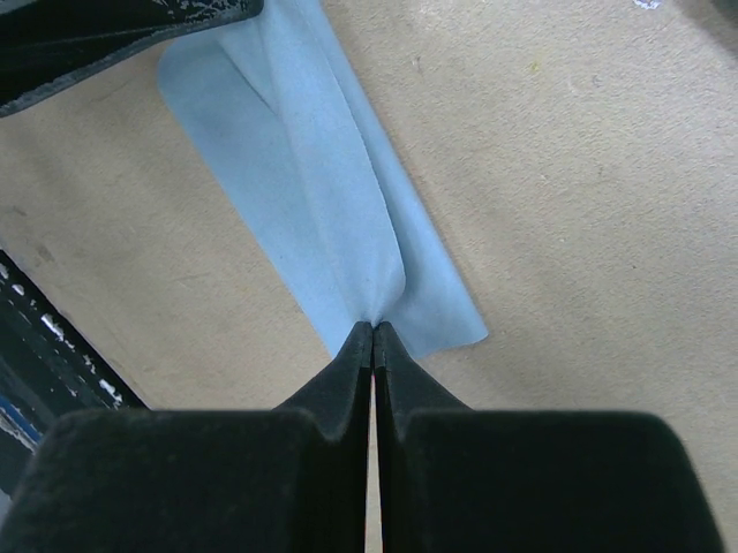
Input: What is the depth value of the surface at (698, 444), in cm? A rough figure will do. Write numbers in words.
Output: Fifteen centimetres.
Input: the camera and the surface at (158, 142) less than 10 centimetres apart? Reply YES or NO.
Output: NO.
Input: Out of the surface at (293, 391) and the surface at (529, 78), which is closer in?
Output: The surface at (529, 78).
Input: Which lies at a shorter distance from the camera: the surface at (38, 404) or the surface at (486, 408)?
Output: The surface at (486, 408).
